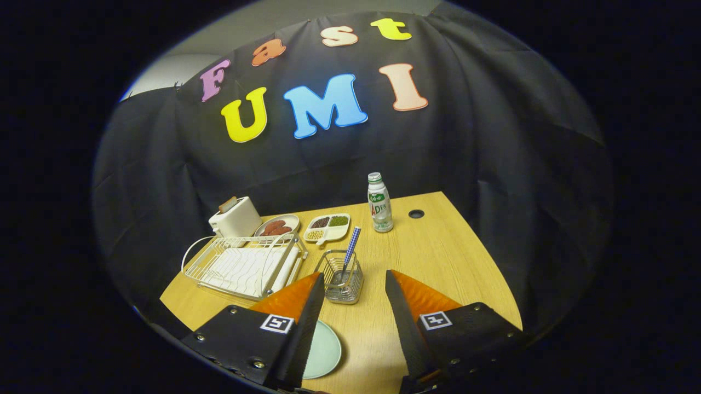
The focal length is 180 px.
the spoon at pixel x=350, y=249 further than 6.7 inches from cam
Yep
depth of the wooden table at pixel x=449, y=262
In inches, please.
13.8 inches
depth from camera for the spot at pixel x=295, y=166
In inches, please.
31.3 inches
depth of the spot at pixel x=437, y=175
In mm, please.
774 millimeters
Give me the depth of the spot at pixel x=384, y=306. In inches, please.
11.3 inches
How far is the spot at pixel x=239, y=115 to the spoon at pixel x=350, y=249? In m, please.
0.907 meters
